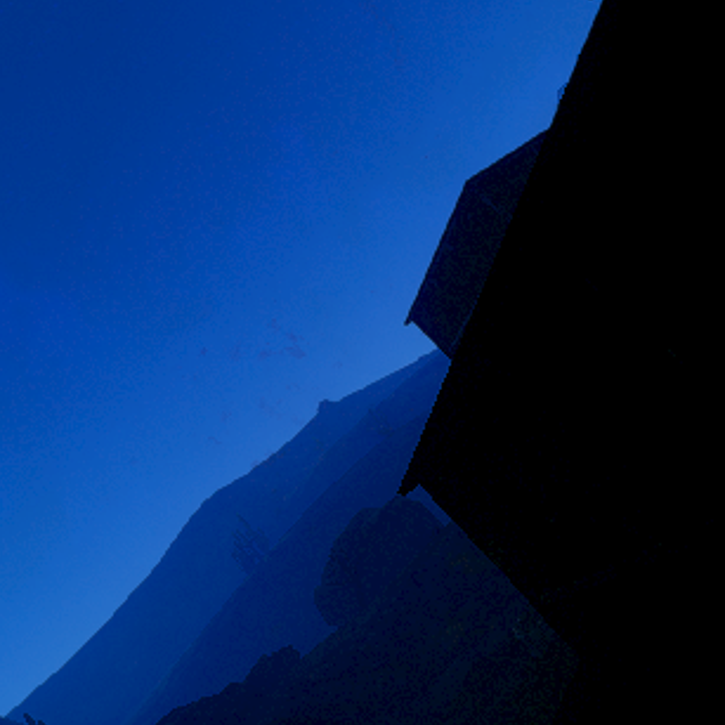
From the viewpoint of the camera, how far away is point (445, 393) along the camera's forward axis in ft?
22.3

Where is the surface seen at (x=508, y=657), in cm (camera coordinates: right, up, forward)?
(557, -1094, 3003)

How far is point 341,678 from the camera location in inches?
1693

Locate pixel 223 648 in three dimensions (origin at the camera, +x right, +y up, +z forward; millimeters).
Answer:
(-14391, -29307, 83622)

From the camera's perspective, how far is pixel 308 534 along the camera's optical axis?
8174 cm

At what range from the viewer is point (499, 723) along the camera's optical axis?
23.0 m

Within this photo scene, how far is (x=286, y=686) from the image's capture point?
45365mm

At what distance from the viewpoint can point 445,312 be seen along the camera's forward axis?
28277 mm

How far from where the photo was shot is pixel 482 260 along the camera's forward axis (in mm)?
25006

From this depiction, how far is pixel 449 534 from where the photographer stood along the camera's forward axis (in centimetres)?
4698

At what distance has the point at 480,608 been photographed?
41.3 meters

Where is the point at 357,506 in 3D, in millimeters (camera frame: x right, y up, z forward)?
(-353, -14298, 79458)
